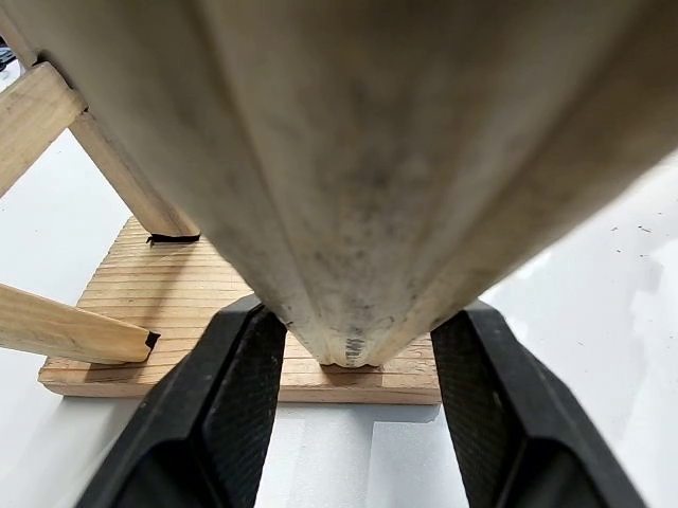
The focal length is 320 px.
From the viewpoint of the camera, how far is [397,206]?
0.039 m

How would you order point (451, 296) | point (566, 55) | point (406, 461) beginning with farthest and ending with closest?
point (406, 461) → point (451, 296) → point (566, 55)

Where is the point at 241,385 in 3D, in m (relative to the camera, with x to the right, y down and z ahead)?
(-0.021, 0.022, 0.064)

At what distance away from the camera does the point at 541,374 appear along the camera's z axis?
59 millimetres

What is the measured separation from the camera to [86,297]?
181mm

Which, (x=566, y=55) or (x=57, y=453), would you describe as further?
(x=57, y=453)

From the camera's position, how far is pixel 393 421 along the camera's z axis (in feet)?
0.504

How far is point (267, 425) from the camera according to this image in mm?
78

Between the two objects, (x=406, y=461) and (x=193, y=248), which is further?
(x=193, y=248)

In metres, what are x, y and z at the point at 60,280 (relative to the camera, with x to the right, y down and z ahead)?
(-0.201, 0.005, 0.225)

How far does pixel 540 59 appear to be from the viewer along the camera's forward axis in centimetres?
2.8

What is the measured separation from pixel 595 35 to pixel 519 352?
0.051 meters

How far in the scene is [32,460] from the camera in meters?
0.154

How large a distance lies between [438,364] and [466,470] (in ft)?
0.084

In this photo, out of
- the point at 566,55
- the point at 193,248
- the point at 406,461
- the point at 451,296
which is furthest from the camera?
the point at 193,248

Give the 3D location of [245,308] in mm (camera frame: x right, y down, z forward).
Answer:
(-24, 8, 76)

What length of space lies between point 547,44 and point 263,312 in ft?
0.223

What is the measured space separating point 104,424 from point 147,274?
8.2 centimetres

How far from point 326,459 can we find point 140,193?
0.167 metres

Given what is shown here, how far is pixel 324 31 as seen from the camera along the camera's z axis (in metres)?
0.027

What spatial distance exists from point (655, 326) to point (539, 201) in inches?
8.45

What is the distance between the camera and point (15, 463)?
0.153m

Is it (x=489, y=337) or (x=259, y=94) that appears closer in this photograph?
(x=259, y=94)
